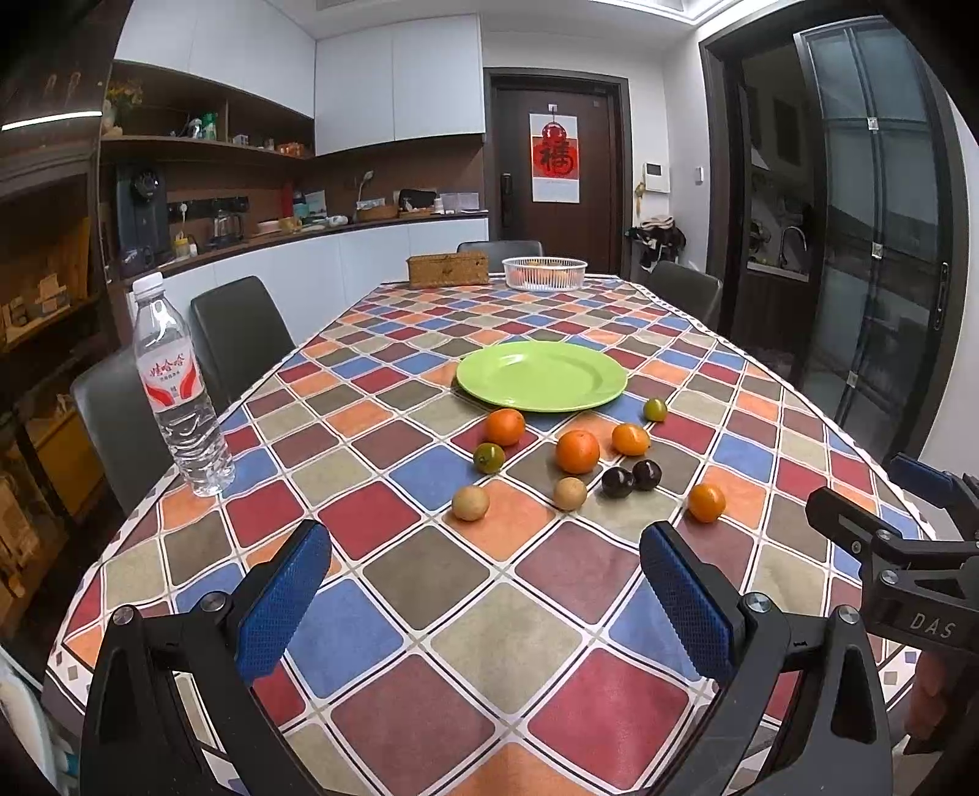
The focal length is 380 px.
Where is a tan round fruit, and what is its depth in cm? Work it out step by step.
Position in the image: (470, 501)
Edges: (451, 503), (489, 503)
Apparent size = 489 - 451 = 38 px
Real size ≈ 2.8 cm
Depth = focal length * real size / apparent size = 380 * 2.8 / 38 = 28.0 cm
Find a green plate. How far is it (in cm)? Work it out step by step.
Position in the image: (532, 377)
Edges: (456, 373), (626, 380)
Apparent size = sqrt((626 - 456)^2 + (380 - 373)^2) = 170 px
Real size ≈ 21.5 cm
Depth = focal length * real size / apparent size = 380 * 21.5 / 170 = 48.1 cm
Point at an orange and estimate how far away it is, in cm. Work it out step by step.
Position in the image: (576, 454)
Edges: (555, 452), (599, 452)
Apparent size = 599 - 555 = 44 px
Real size ≈ 3.8 cm
Depth = focal length * real size / apparent size = 380 * 3.8 / 44 = 32.8 cm
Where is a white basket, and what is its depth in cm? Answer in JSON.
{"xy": [542, 275], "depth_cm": 102.3}
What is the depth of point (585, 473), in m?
0.325
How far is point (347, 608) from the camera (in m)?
0.211
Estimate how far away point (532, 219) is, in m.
2.330
